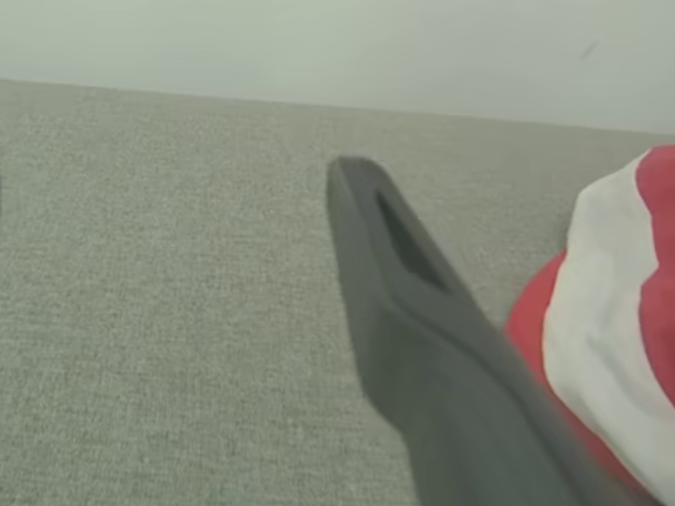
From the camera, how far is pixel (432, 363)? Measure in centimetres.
About 8.8cm
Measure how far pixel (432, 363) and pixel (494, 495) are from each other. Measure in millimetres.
About 15mm
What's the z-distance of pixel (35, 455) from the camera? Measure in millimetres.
About 240mm
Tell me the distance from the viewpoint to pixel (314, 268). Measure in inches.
About 13.1in
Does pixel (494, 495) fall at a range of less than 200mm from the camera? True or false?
True
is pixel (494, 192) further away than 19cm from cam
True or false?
True
